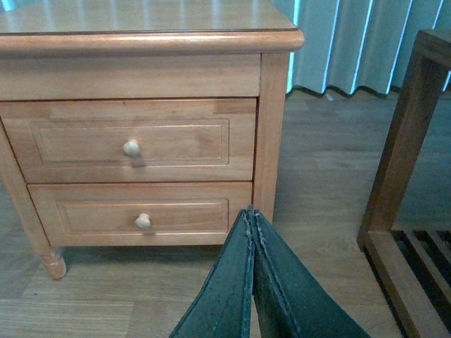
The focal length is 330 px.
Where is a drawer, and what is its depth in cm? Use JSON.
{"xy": [91, 140], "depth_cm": 49.5}
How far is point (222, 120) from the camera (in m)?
0.483
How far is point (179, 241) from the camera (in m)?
0.612
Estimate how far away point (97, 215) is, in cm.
57.3
